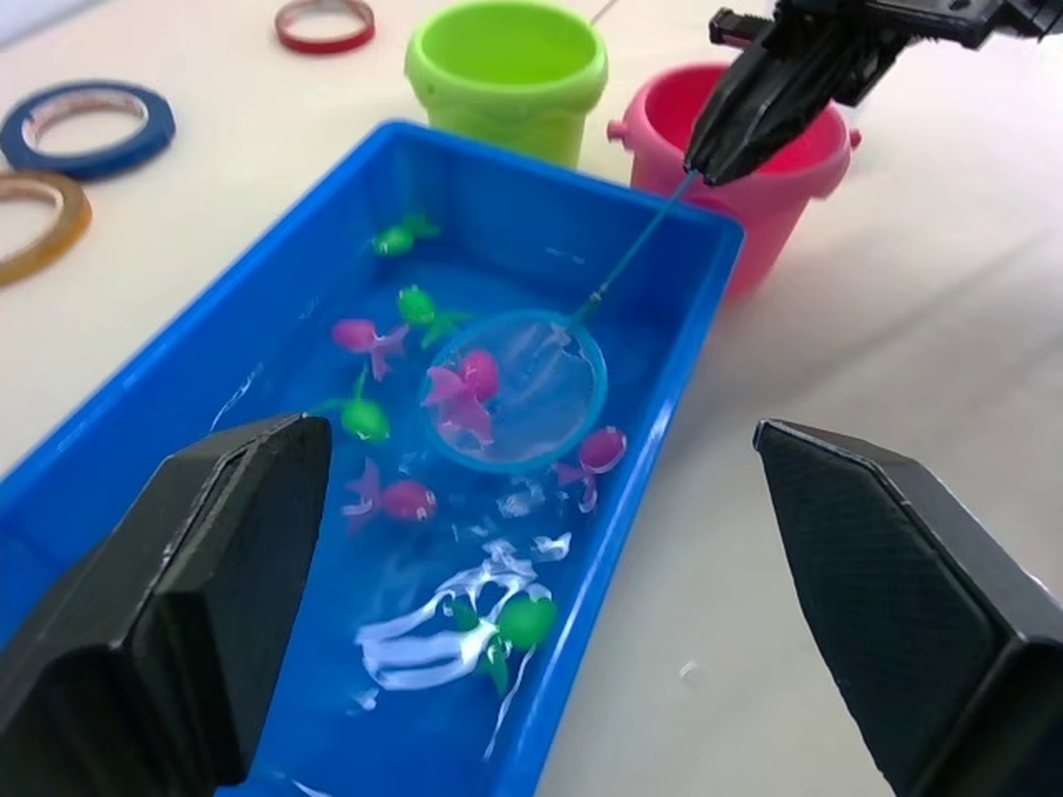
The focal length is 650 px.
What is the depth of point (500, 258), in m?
0.363
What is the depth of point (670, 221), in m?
0.308
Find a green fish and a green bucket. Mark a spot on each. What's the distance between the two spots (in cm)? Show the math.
Green fish: at (396, 239), depth: about 35.7 cm
Green bucket: at (519, 103), depth: about 35.3 cm
Offset in the image plane: about 9.9 cm
Depth offset = 35.7 - 35.3 = 0.4 cm
Straight-line distance = sqrt(offset in the image plane^2 + depth offset^2) = sqrt(9.9^2 + 0.4^2) = 9.9 cm
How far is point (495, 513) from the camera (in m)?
0.268
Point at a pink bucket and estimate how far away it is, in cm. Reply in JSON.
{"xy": [794, 175], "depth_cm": 30.7}
